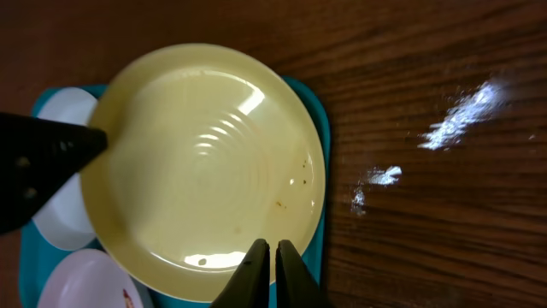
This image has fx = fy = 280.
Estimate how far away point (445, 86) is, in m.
0.176
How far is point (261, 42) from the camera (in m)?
0.238
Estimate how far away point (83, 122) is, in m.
0.343
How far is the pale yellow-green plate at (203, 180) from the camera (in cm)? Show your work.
Actual size ≈ 18.7 cm
Opposite edges: (86, 206), (316, 134)
Apparent size = √((316 - 86)² + (206 - 134)²) = 241 px
Depth = focal length × actual size / apparent size = 280 × 18.7 / 241 = 21.7 cm
